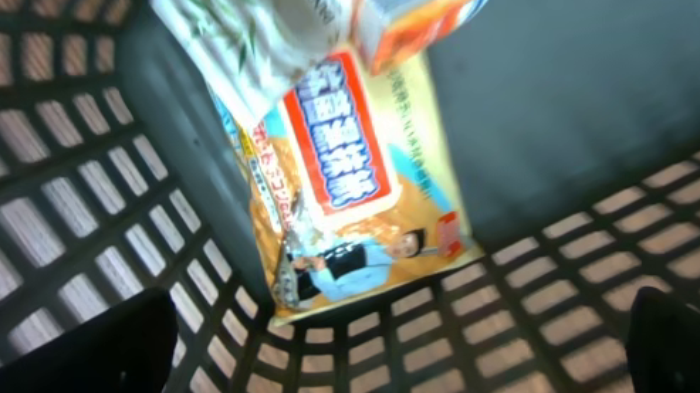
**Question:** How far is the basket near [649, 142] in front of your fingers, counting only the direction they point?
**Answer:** ~210 millimetres

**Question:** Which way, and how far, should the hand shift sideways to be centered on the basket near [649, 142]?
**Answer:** Right by 172 millimetres

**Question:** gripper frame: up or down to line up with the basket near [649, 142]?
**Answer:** Down

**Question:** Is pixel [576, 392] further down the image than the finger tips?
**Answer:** Yes

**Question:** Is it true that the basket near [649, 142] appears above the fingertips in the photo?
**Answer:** Yes

